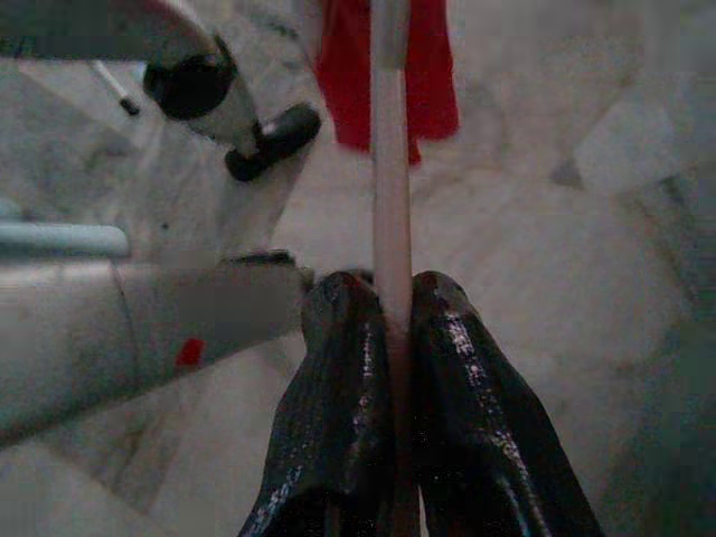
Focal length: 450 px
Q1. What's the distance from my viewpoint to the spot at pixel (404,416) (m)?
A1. About 0.075 m.

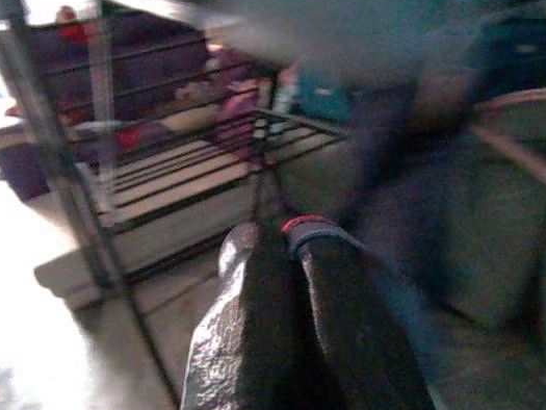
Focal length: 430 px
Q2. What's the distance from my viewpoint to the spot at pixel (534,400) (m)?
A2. About 0.832 m.

